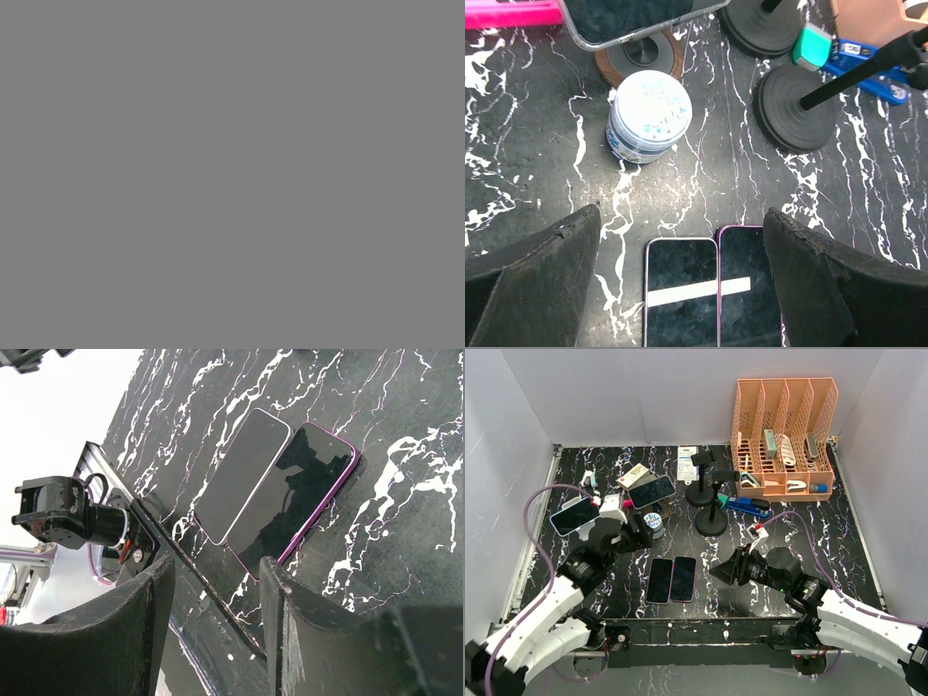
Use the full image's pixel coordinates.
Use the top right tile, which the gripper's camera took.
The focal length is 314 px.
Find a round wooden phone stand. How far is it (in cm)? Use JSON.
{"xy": [637, 54], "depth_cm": 31.7}
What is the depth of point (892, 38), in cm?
38.8
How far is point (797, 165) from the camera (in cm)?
37.5
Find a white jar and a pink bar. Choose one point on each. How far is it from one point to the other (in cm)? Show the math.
White jar: at (649, 122), depth: about 24.8 cm
Pink bar: at (471, 16), depth: about 26.9 cm
Difference in the image plane: about 18.5 cm
Depth difference = 26.9 - 24.8 = 2.1 cm
Distance = sqrt(difference in the image plane^2 + depth difference^2) = sqrt(18.5^2 + 2.1^2) = 18.6 cm
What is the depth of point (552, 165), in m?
0.284
